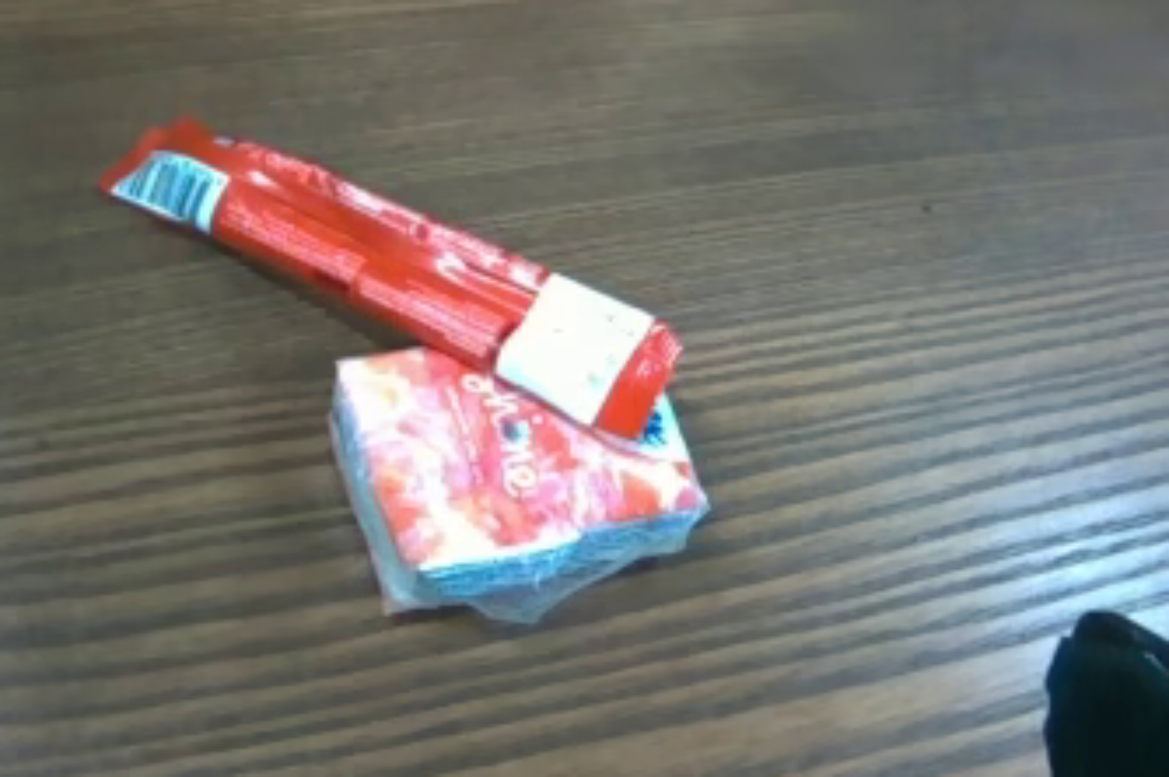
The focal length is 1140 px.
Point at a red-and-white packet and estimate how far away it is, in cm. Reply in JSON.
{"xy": [523, 323], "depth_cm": 25.1}
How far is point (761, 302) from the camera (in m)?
0.313
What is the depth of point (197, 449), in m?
0.261
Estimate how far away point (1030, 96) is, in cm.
38.0
